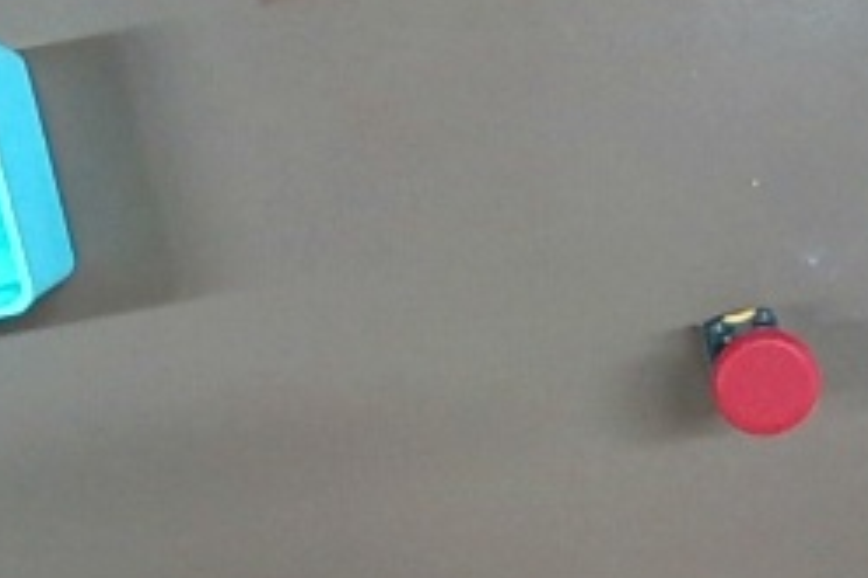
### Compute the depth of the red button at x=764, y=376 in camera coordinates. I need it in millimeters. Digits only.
487

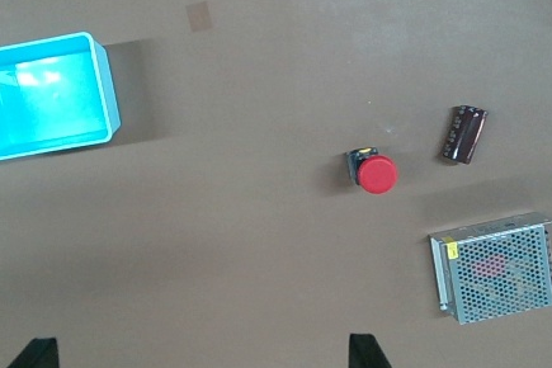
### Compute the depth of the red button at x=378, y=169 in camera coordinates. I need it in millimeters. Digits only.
486

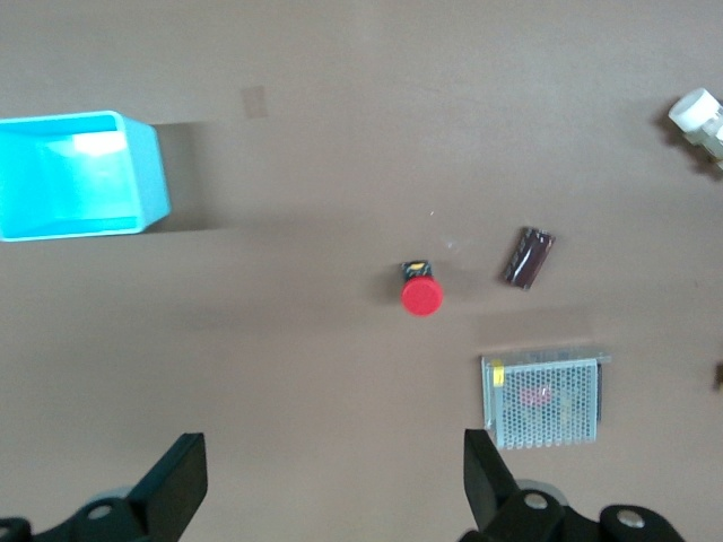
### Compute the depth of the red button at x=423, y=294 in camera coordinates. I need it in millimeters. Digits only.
404

